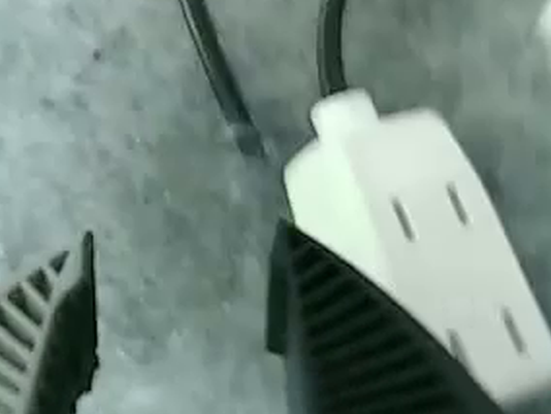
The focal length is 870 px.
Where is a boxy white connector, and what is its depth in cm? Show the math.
Location: (390, 193)
Opposite edges: (315, 125), (550, 331)
Size in the image = √((550 - 315)² + (331 - 125)²) = 313 px
Physical size ≈ 5.0 cm
Depth = focal length × physical size / size in the image = 870 × 5.0 / 313 = 13.9 cm
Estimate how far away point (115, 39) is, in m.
0.176
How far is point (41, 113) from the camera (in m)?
0.175
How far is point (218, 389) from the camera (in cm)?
16.4
